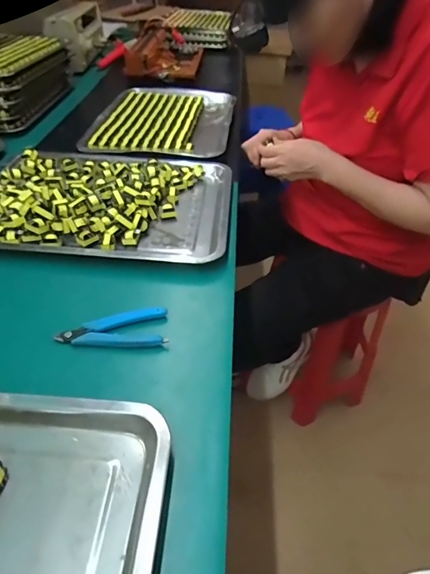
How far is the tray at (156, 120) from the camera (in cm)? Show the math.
Edges: (79, 141), (226, 149)
Real size ≈ 32.8 cm
Size in pixels = √((226 − 79)² + (149 − 141)²) = 147 px
Focal length ≈ 400 px
Distance = focal length × real size / size in pixels = 400 × 32.8 / 147 = 89.3 cm
